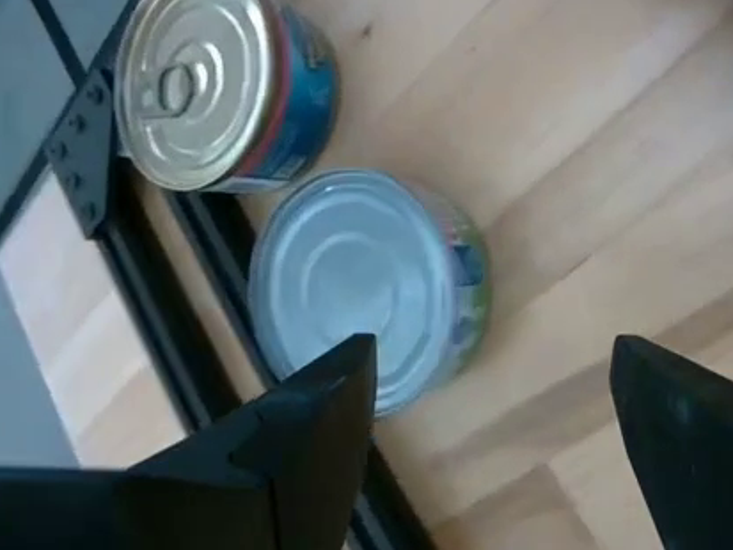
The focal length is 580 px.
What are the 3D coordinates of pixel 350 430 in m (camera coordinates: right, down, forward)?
(-0.002, 0.025, 0.095)

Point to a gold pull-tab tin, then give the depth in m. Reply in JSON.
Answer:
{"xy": [203, 78], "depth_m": 0.219}

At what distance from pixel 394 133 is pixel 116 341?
0.19 meters

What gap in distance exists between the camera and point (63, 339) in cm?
34.0

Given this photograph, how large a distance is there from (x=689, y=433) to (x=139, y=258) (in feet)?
0.85

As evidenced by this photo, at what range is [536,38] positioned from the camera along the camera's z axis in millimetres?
189

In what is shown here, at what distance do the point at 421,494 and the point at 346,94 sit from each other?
16.1cm

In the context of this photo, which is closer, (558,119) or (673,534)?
(673,534)

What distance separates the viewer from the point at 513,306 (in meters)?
0.20

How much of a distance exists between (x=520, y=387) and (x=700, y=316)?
0.208 feet

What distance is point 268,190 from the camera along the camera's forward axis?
25.5 cm

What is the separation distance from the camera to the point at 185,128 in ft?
0.74

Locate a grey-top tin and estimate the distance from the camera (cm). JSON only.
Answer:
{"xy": [362, 288], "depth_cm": 18.8}

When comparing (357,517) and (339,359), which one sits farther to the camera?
(357,517)

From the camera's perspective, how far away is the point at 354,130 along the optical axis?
232 millimetres

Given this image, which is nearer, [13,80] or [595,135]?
[595,135]

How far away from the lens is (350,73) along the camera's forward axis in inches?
9.14

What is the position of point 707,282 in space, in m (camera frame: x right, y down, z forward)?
(0.102, 0.002, 0.162)

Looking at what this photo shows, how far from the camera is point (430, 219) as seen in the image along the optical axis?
0.582ft
